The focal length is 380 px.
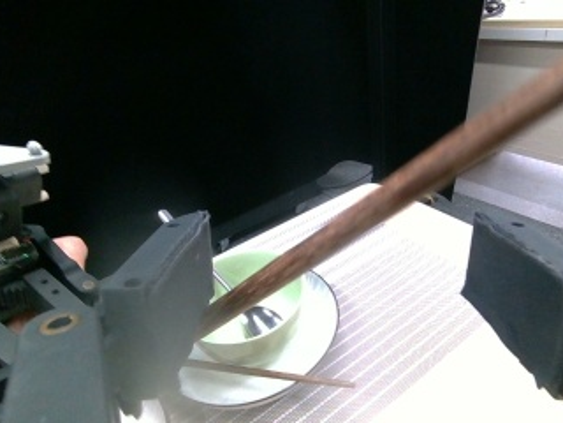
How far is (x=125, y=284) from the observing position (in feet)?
0.23

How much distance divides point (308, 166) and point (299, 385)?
1.48 m

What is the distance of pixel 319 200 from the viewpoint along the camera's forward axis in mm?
1852

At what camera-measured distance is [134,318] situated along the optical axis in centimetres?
6.8

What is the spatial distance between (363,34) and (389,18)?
0.18m

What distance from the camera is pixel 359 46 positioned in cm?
157.2

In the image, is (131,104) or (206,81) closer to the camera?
(131,104)

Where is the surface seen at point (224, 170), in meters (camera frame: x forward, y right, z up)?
(1.520, -0.221, 0.163)

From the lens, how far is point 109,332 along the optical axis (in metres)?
0.07

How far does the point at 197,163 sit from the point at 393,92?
81.1 cm

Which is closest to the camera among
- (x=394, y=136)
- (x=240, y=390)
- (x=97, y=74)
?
(x=240, y=390)

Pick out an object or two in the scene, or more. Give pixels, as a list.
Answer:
- stick (426, 166)
- spoon (255, 309)

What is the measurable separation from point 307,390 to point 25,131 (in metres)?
1.11

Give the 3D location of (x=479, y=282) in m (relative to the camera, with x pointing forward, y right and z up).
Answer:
(0.091, 0.049, -0.018)

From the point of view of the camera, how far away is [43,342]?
0.198 feet

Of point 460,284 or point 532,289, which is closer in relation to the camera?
point 532,289

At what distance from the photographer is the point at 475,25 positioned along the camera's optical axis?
3.627 feet

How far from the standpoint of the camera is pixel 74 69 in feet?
3.61
